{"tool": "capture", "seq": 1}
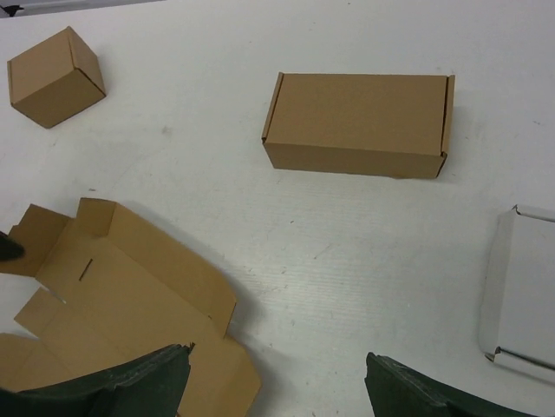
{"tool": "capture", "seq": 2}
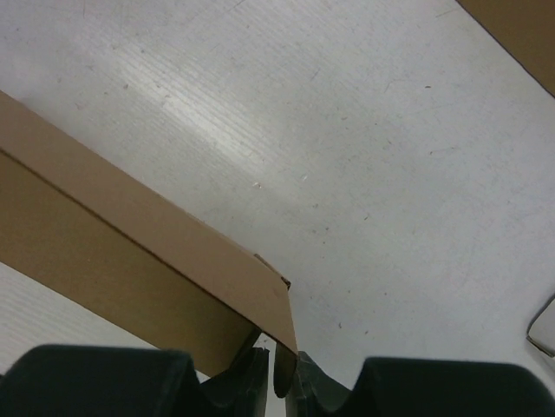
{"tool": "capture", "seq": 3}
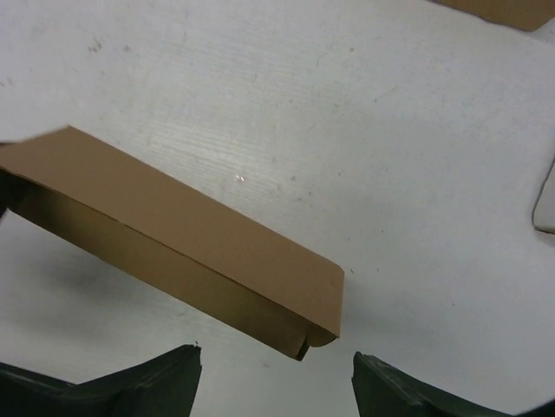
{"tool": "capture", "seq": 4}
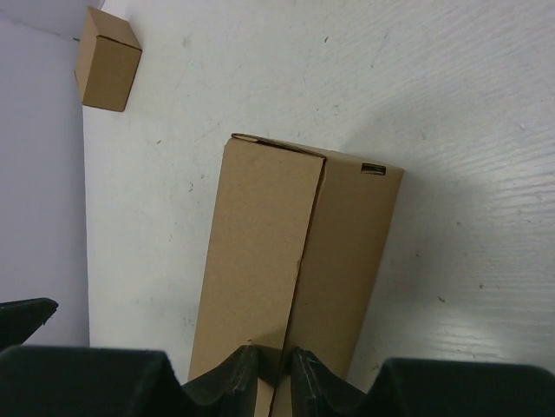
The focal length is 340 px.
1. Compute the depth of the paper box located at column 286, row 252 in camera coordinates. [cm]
12.4 centimetres
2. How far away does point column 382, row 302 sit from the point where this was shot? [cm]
19.6 centimetres
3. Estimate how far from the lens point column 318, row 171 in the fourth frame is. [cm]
11.5 centimetres
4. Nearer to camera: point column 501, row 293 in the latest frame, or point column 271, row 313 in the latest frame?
point column 271, row 313 in the latest frame
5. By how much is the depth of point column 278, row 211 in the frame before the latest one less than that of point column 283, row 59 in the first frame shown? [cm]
15.1 centimetres
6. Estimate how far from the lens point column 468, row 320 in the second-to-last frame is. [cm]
27.0 centimetres
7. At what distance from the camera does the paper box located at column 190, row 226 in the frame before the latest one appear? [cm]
17.1 centimetres
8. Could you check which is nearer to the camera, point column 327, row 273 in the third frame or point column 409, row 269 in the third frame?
point column 327, row 273 in the third frame
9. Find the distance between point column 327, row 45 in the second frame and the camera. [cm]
23.1 centimetres
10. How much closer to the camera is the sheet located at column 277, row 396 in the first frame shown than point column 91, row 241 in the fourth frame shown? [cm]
37.8 centimetres
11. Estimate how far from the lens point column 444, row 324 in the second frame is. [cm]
25.4 centimetres
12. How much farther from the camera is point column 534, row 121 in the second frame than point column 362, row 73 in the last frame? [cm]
5.2 centimetres
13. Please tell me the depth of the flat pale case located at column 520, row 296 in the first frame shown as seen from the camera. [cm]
26.4 centimetres
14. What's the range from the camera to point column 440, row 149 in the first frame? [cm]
29.5 centimetres
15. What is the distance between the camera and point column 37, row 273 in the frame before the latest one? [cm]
27.2 centimetres
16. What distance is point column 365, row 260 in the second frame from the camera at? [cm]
24.2 centimetres
